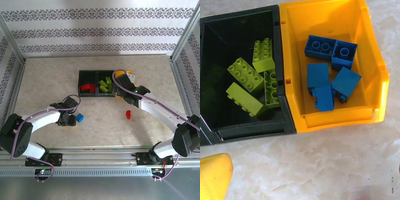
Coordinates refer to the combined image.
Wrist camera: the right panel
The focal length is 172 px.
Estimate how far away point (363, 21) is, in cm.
22.7
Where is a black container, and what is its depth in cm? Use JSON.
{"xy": [202, 78], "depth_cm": 22.5}
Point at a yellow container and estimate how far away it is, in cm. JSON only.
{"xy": [374, 69], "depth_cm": 21.7}
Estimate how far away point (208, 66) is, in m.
0.241
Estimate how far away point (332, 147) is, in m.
0.256
